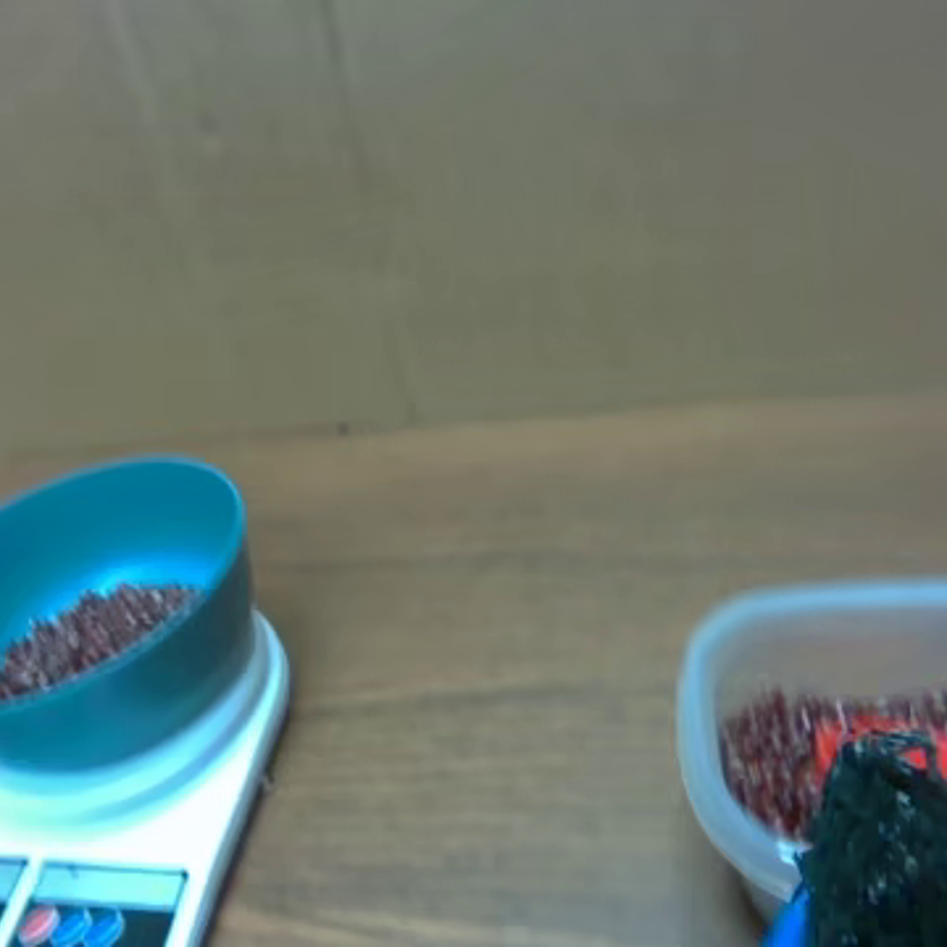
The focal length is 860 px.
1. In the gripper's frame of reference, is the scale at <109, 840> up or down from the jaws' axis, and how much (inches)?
8.4 inches down
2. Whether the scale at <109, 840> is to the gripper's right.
no
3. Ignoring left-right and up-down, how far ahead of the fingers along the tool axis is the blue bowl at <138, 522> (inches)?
roughly 12.9 inches
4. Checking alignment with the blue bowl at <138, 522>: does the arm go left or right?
left
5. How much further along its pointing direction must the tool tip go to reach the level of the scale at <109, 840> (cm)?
roughly 18.1 centimetres
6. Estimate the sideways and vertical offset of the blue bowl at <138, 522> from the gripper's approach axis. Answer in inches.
5.8 inches to the left, then 5.6 inches down
